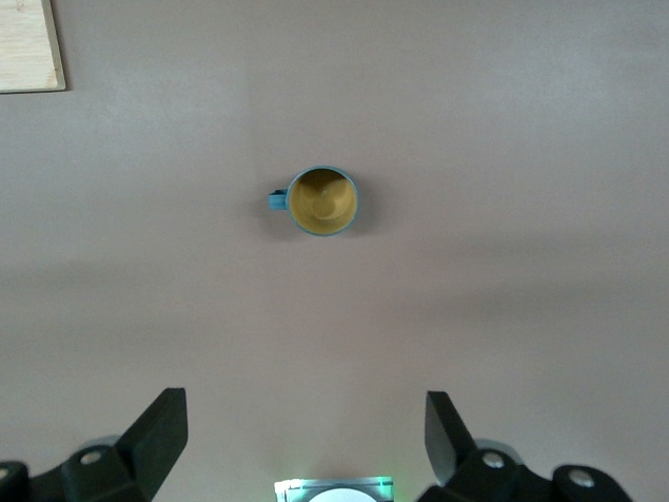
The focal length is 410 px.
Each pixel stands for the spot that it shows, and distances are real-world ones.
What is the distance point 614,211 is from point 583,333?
0.187 m

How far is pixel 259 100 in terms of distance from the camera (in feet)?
1.756

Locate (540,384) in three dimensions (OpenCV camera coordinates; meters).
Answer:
(0.324, 0.209, 0.632)

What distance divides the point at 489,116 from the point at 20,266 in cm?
69.4

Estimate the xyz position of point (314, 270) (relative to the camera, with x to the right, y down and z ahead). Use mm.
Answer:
(-29, 28, 590)

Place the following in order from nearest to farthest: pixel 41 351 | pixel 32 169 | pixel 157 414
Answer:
pixel 157 414, pixel 32 169, pixel 41 351

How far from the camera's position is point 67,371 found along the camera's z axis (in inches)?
24.79

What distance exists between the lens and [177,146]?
1.802 ft

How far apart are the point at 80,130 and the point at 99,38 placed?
12.0cm

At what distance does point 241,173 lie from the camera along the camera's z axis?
558mm

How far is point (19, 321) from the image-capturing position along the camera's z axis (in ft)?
2.000

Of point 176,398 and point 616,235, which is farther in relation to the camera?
point 616,235

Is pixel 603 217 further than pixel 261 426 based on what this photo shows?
No

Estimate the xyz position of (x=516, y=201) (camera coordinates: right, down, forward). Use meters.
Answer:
(0.254, -0.069, 0.565)

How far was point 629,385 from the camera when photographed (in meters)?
0.632

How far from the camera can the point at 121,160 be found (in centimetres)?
55.4

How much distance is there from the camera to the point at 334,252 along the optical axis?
0.583 meters

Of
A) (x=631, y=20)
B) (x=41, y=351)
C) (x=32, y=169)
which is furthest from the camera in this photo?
(x=41, y=351)

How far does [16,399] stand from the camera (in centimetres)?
64.1

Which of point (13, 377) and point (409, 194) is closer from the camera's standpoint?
point (409, 194)

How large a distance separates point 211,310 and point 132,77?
1.094ft

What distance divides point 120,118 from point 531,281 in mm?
616

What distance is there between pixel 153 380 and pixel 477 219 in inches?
21.48
